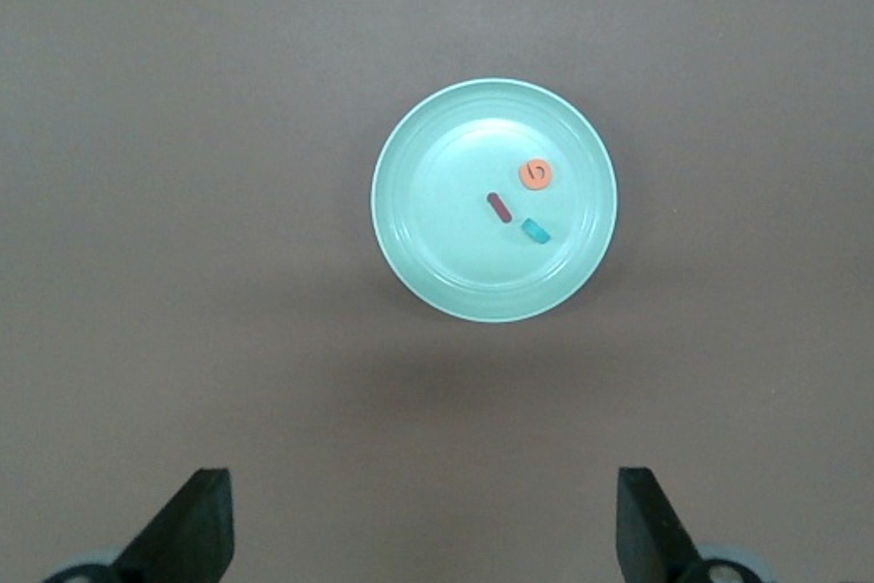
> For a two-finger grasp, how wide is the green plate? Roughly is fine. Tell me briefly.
The breadth of the green plate is about 0.20 metres.
